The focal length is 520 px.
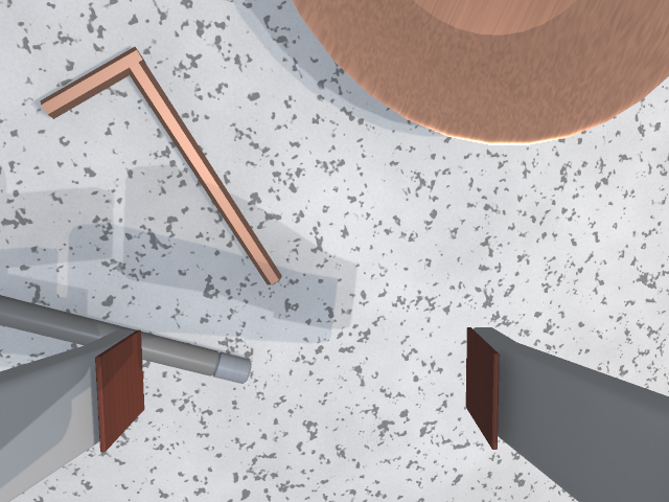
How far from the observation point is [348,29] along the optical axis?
155 millimetres

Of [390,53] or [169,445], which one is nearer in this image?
[390,53]

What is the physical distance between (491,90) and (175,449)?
17.4 cm

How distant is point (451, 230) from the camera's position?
0.199 metres

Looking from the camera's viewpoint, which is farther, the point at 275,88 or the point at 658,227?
the point at 658,227

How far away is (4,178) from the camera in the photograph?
6.37 inches

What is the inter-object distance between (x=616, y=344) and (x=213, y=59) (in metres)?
0.204

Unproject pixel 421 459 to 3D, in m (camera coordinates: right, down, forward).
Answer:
(0.037, 0.090, 0.222)

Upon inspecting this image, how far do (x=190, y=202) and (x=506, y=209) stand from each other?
0.119 meters

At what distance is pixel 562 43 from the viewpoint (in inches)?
7.15

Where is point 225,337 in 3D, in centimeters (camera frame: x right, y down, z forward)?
(-4.0, 3.2, 19.0)

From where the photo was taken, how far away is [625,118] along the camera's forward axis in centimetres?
20.3

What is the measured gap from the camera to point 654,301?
8.98 inches

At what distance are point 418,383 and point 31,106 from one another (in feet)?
0.558

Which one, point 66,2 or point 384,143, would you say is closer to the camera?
point 66,2

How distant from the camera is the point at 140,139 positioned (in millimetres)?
168

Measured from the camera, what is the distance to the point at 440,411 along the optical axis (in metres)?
0.218
